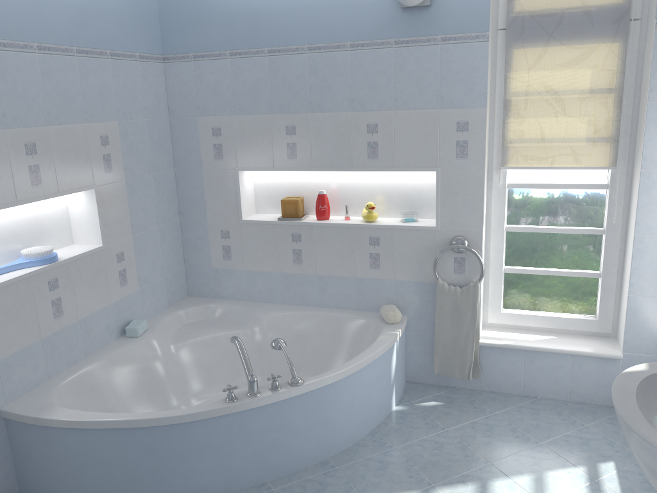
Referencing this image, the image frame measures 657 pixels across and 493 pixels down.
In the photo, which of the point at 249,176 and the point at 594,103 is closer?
the point at 594,103

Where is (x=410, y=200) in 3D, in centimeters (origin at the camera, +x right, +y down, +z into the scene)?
(51, -28, 349)

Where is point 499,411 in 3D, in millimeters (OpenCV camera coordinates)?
(967, 931, 3217)

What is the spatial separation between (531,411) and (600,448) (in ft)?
1.38

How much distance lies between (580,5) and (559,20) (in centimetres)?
12

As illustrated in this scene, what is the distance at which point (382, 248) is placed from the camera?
342 cm

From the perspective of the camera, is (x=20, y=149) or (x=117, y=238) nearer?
(x=20, y=149)

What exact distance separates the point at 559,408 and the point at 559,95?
174cm

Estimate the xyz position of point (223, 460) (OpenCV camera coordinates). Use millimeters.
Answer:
(-476, 970, 2580)

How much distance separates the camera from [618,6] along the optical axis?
288 centimetres

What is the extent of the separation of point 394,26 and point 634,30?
122 cm

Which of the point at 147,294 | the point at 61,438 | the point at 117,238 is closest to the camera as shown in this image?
the point at 61,438

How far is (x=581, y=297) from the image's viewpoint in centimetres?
332

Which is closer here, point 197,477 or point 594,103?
point 197,477

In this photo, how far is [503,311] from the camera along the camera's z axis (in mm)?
3486

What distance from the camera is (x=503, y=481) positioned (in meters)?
2.63

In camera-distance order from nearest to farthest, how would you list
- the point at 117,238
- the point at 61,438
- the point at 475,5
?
the point at 61,438, the point at 475,5, the point at 117,238

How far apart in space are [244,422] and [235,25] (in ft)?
7.42

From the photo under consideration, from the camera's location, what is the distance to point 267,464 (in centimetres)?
267

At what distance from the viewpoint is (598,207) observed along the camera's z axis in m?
3.17

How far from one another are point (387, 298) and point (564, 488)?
1.40 metres

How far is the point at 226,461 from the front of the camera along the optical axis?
258 centimetres

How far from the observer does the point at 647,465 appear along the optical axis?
1.55 meters
